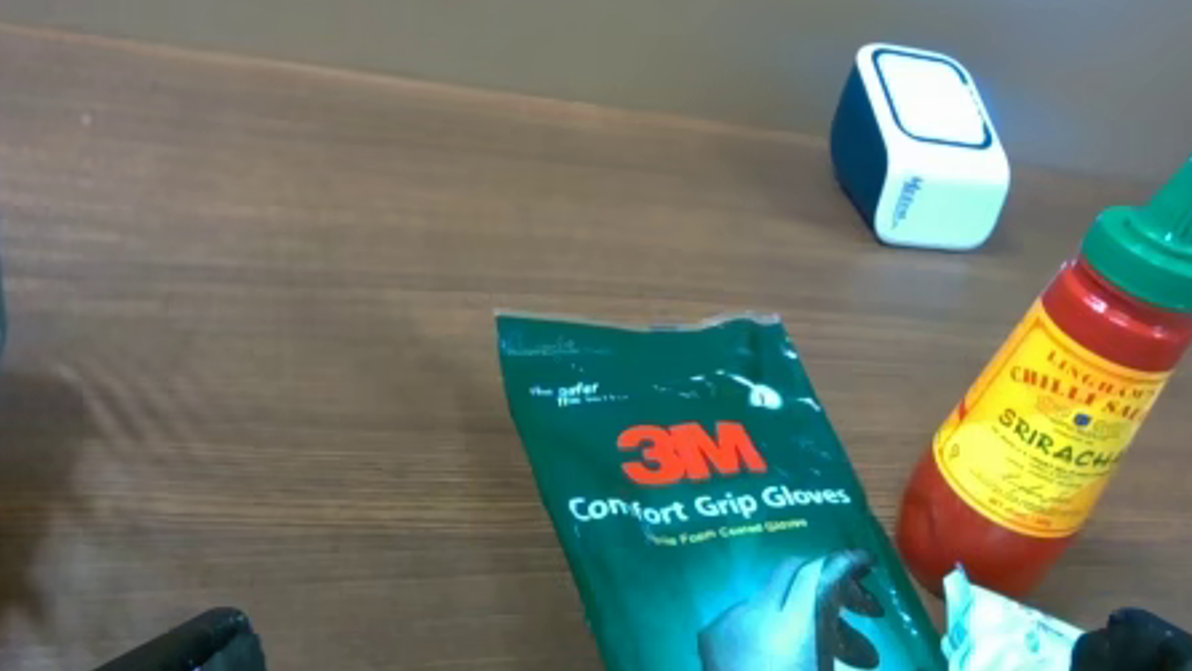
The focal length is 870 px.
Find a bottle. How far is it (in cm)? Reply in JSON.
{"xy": [1030, 447], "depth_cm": 29.7}
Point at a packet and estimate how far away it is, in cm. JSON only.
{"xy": [755, 613], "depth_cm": 28.2}
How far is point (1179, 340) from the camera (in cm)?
27.0
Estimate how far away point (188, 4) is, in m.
0.529
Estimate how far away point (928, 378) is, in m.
0.447
